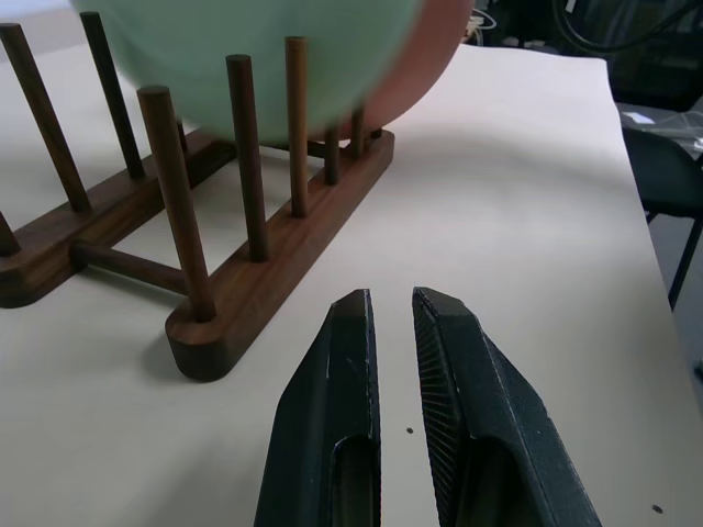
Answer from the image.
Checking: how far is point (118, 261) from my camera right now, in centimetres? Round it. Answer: 19 cm
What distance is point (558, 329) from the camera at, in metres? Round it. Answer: 0.18 m
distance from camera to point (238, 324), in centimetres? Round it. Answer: 16 cm
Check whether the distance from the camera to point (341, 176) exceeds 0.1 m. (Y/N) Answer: Y
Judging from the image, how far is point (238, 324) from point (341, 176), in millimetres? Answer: 118 mm
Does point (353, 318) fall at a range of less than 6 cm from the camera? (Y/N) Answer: N
